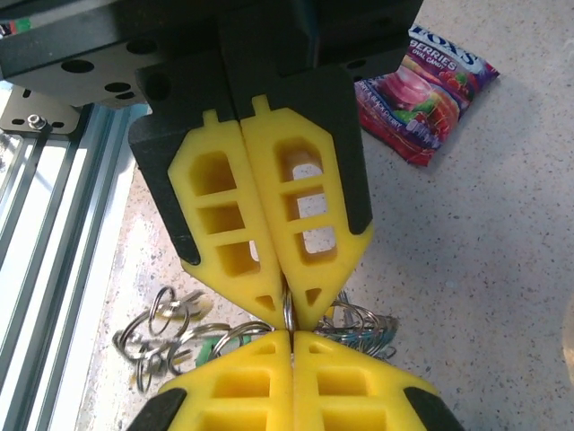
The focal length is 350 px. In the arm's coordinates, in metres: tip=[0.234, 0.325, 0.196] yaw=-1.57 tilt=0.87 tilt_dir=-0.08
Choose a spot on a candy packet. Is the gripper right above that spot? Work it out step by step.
Candy packet: at (421, 90)
Where the gripper would land: (268, 362)
Offset right in the picture ≈ 0.142 m
Offset up in the picture ≈ 0.243 m
Picture right, in the arm's axes = (cos(yaw), sin(yaw)) = (cos(-1.57), sin(-1.57)) = (0.001, -1.000)
Picture up, in the arm's axes = (-sin(yaw), cos(yaw)) = (1.000, 0.001)
Move = offset right * picture right + offset up * picture up = 0.142 * (0.001, -1.000) + 0.243 * (1.000, 0.001) = (0.243, -0.142) m
Target = tip + move = (0.234, 0.325) + (0.243, -0.142) = (0.477, 0.183) m
Distance to move = sqrt(0.243^2 + (-0.142)^2) = 0.281 m
Lined up (within 0.02 m)? 0.281 >= 0.02, so no
